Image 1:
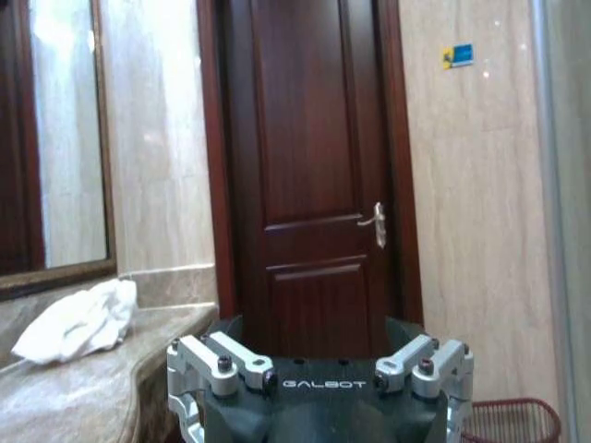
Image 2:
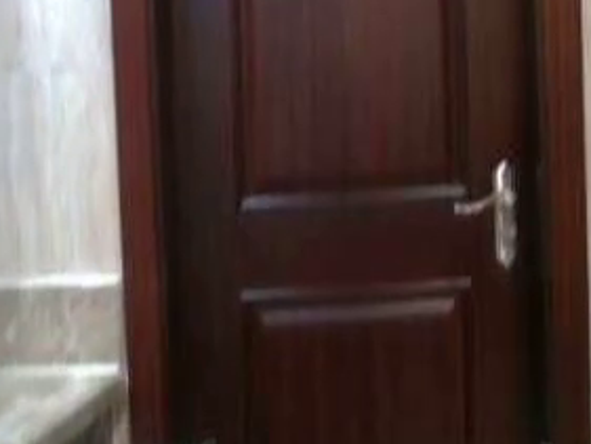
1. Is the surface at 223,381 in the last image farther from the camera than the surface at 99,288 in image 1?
Yes
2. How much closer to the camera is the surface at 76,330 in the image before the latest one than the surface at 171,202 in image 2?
512 millimetres
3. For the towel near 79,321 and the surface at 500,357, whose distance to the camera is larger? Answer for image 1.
The surface at 500,357
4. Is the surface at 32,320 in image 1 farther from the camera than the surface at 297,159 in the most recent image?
No
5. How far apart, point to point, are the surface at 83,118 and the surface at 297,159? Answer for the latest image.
Around 393 millimetres
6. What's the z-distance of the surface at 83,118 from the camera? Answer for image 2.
Around 1259 millimetres
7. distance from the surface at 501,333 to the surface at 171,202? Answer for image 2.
Around 655 millimetres
